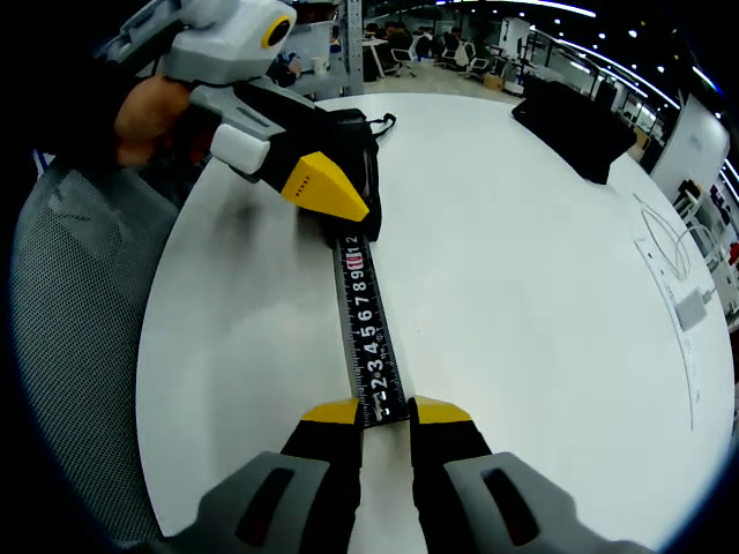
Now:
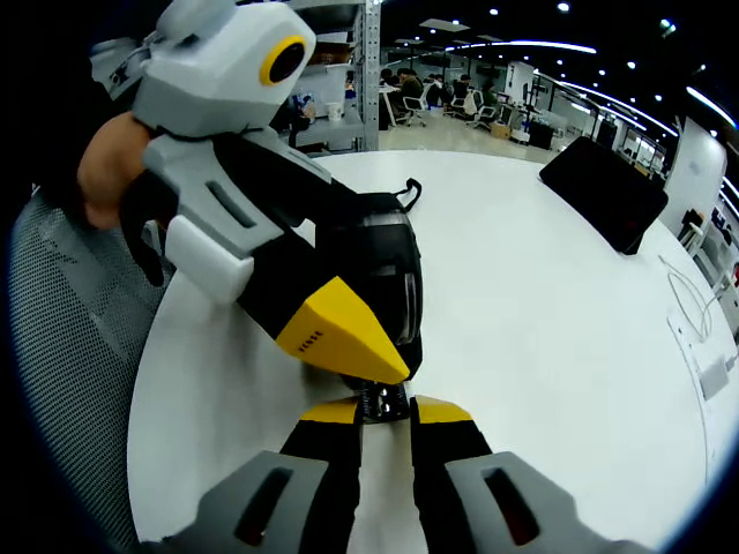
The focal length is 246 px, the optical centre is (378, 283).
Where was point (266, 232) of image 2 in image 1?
[276, 129]
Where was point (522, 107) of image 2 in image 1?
[516, 61]
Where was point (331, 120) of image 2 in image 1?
[317, 73]
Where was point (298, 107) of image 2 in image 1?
[284, 64]
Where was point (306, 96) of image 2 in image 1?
[291, 53]
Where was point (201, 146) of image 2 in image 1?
[226, 89]
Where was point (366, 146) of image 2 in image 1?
[351, 93]
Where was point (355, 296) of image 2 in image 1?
[331, 161]
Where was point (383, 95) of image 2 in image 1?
[371, 47]
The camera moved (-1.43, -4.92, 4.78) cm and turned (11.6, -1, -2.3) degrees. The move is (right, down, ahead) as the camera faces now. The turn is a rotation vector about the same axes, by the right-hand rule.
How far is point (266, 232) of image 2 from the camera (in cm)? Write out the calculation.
Same point in image 1: (276, 129)
Lens distortion: too large to triangulate
Estimated depth ≈ 8.5 cm
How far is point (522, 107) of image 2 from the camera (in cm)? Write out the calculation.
Same point in image 1: (516, 61)
Lens distortion: too large to triangulate
Estimated depth ≈ 327.8 cm
